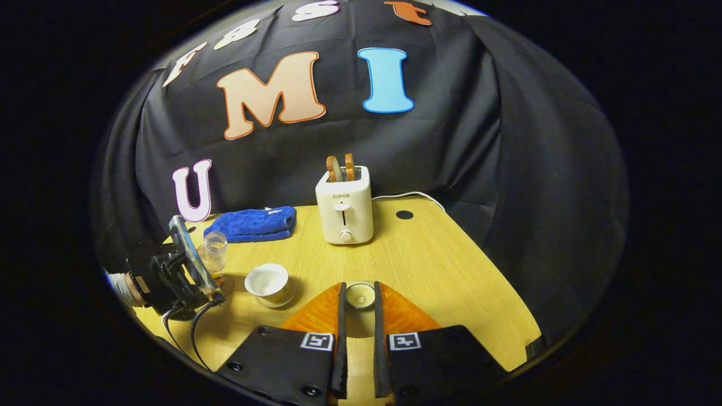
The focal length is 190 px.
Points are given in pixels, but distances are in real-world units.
Straight-line distance, pixel x=512, y=233 to pixel x=480, y=122: 50 cm.
Measured from the camera, the farther of pixel x=441, y=250 and pixel x=418, y=93 is pixel x=418, y=93.
The camera depth at pixel x=340, y=157 is 60 cm.
Of pixel x=218, y=204 and pixel x=480, y=122, the lower depth value goes to pixel x=480, y=122.
The distance from pixel x=295, y=192 to pixel x=441, y=250 is 55 cm.
Going straight from pixel x=218, y=204 to pixel x=418, y=93 covers 96 cm.
The distance from the camera to pixel x=512, y=233 comes out to 52 cm.
